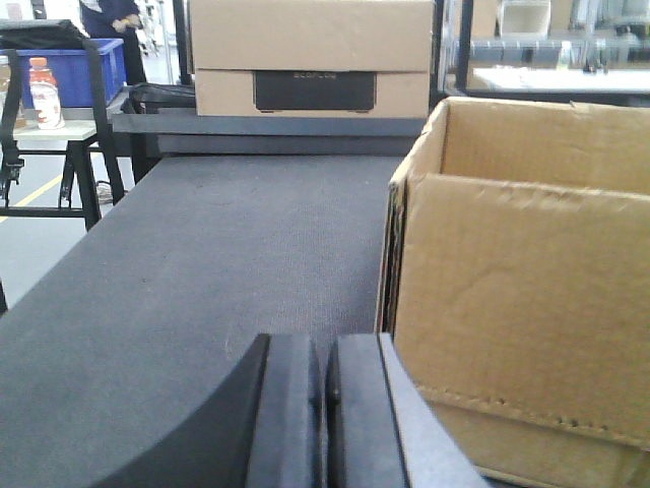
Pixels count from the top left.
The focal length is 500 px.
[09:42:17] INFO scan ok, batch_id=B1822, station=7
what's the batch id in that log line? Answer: it's B1822
Looking at this photo, is the bottle located at column 41, row 92 or the spot at pixel column 390, row 74 farther from where the picture was taken? Answer: The bottle located at column 41, row 92 is further.
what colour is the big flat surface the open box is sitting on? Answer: it's dark grey.
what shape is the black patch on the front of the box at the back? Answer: a wide rectangle
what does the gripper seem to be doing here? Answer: it looks like it's working at a packing table, next to an open cardboard box.
